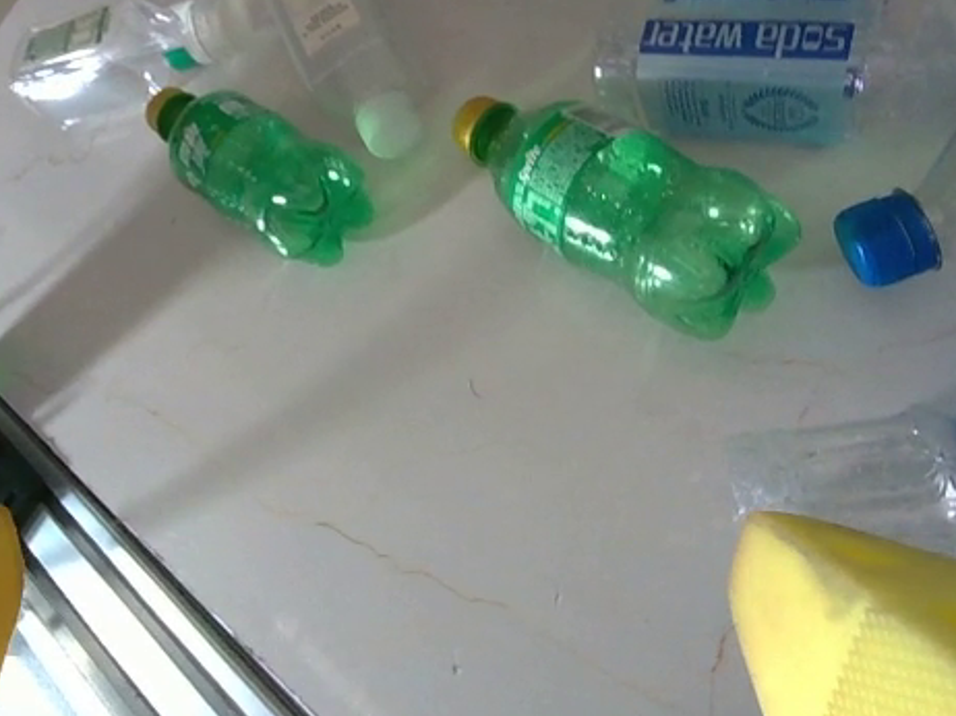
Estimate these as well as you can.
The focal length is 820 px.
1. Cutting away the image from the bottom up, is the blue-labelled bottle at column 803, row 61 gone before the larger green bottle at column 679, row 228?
no
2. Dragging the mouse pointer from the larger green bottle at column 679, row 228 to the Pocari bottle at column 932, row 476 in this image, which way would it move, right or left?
right
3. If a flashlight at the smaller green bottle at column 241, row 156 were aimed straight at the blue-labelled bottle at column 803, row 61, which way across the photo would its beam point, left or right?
right
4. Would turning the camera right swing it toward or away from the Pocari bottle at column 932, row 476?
toward
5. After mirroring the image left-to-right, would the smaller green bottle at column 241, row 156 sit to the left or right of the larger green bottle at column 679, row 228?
right
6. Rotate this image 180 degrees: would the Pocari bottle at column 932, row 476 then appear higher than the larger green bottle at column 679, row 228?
yes
